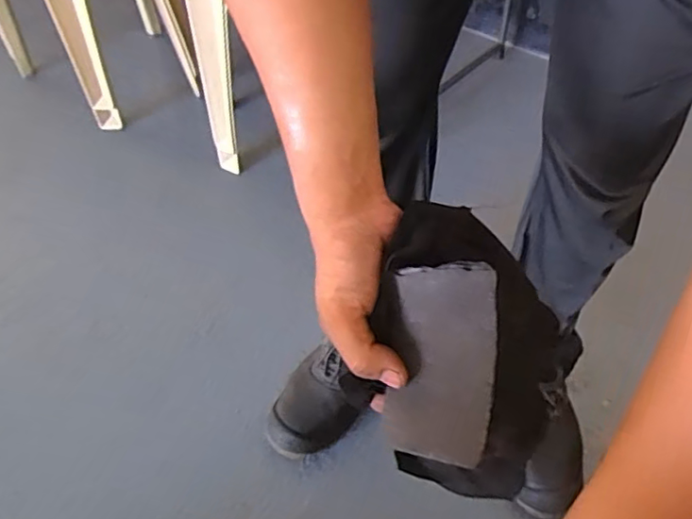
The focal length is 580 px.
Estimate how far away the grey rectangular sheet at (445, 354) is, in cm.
34.5
